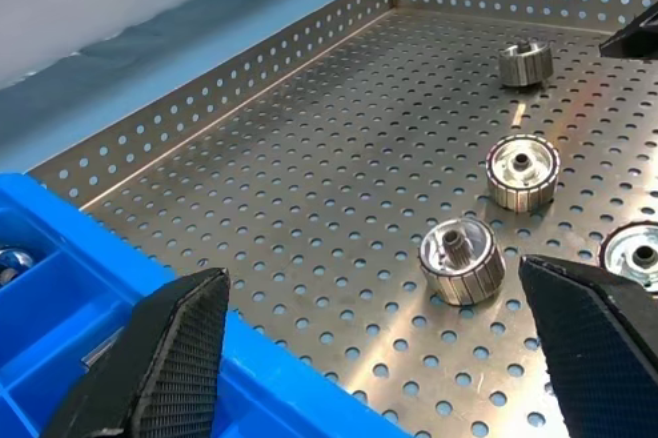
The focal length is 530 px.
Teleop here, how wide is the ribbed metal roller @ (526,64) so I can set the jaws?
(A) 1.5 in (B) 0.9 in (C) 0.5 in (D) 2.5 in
A
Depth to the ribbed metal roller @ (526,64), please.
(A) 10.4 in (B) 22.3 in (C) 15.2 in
C
